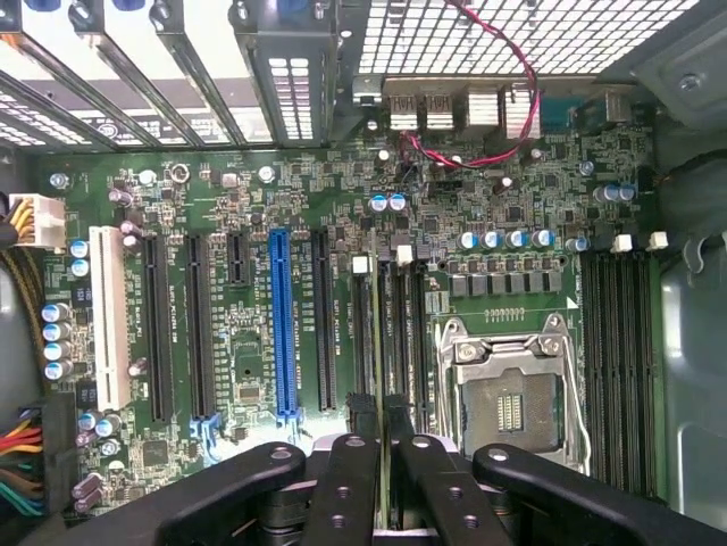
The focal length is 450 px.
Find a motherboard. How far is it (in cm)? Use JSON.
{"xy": [286, 289], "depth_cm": 22.3}
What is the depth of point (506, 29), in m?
0.154
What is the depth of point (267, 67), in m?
0.141
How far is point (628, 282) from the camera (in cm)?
24.2
